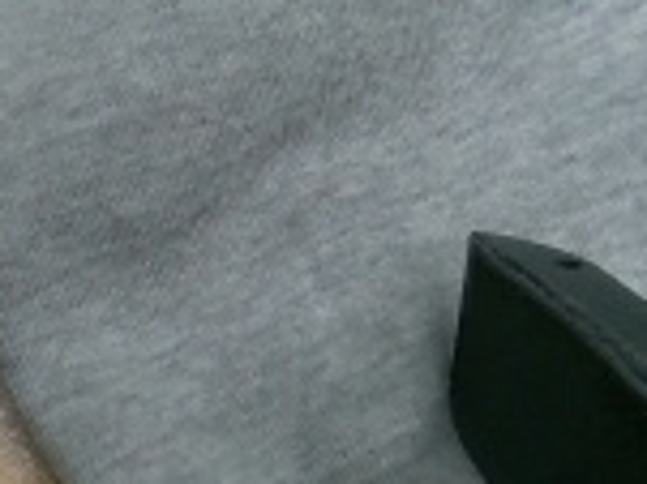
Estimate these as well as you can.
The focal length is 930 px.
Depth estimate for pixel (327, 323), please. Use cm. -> Maybe 9.6 cm.
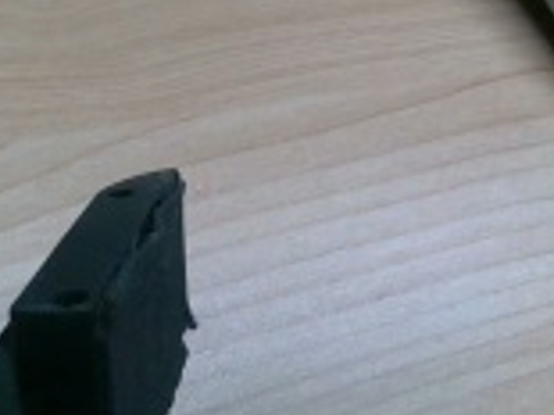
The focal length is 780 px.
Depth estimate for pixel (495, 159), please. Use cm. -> Maybe 18.7 cm.
